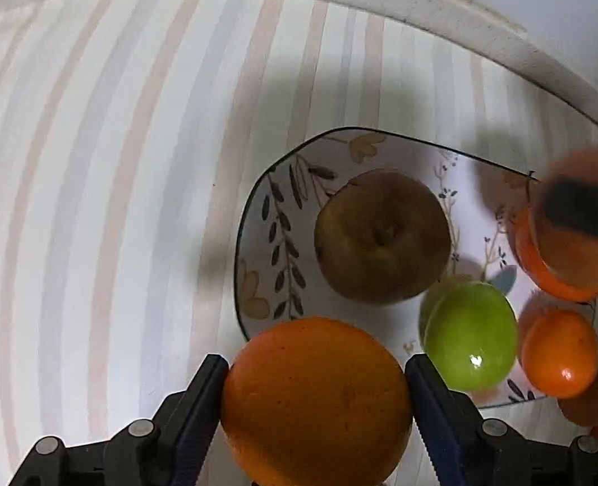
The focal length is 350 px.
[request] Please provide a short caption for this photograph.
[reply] Robotic gripper holding an orange fruit
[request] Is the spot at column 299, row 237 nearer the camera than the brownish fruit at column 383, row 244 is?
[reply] Nope
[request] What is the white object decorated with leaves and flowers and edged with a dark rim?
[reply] It is a decorated plate.
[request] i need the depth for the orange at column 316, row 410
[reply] 8.3 centimeters
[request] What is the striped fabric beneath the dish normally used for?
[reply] It is normally used to cover and protect a table.
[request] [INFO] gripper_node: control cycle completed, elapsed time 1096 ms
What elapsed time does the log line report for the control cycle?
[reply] The log line reports an elapsed time of 1096 ms.
